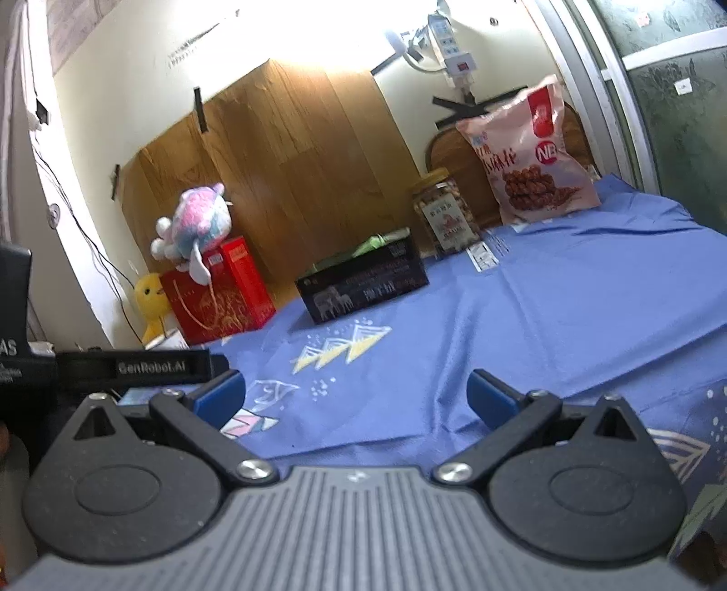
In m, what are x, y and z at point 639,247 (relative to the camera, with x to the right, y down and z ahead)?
(0.351, -0.055, 0.303)

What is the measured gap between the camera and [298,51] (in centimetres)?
59.9

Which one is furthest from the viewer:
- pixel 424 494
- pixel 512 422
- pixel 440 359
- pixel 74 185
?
pixel 74 185

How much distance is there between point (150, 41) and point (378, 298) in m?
0.935

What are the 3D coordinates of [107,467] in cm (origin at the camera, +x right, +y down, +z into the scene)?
(-4.8, 3.4, 4.6)

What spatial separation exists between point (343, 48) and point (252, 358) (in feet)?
2.141

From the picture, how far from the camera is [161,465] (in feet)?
0.167

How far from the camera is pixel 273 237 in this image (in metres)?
0.766

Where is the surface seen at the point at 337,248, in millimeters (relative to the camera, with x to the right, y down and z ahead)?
(-38, -97, 759)

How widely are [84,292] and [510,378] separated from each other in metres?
1.036

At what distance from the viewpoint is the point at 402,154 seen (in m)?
0.669

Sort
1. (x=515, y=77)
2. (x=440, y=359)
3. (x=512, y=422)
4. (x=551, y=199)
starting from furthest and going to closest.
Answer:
1. (x=515, y=77)
2. (x=551, y=199)
3. (x=440, y=359)
4. (x=512, y=422)

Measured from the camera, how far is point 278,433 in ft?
1.056

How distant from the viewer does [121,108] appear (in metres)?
0.694

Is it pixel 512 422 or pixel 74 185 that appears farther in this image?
pixel 74 185

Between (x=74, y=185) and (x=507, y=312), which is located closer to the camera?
(x=507, y=312)

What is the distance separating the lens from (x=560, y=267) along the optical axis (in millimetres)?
360

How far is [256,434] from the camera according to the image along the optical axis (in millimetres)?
333

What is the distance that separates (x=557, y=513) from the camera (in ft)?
0.127

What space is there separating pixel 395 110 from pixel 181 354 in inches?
26.19

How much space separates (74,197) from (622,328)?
1282 millimetres

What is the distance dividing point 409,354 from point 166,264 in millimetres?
736
